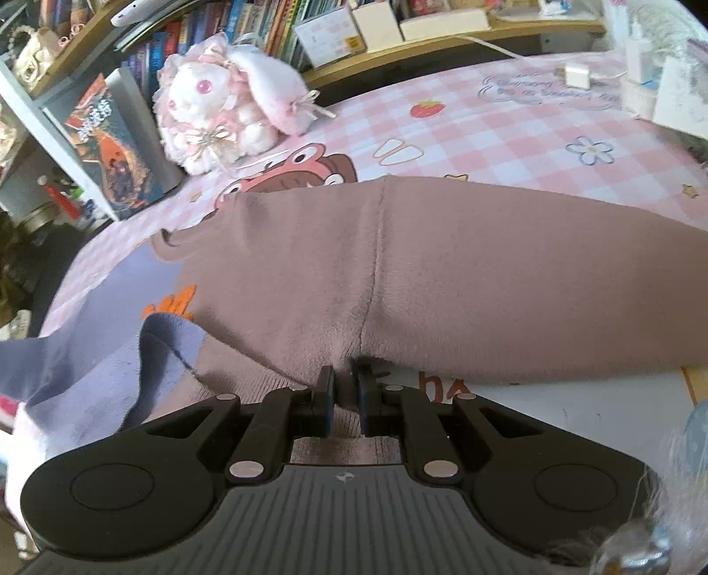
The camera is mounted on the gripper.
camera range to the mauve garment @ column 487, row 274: 6.3 inches
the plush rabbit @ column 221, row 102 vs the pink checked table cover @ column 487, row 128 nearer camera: The pink checked table cover
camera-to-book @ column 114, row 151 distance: 15.4 inches
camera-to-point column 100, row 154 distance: 15.9 inches
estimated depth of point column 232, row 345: 7.7 inches
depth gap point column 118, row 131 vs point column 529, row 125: 5.2 inches
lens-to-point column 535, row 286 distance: 5.6 inches
